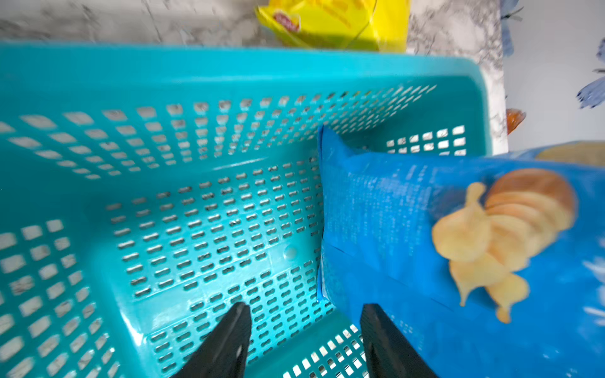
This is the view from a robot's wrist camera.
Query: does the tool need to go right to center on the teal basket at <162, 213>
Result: nope
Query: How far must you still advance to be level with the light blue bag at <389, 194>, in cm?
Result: roughly 5.1cm
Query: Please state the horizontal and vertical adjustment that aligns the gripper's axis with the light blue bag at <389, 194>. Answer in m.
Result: 0.051m to the right, 0.029m up
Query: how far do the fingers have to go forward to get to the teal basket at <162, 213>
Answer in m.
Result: roughly 0.076m
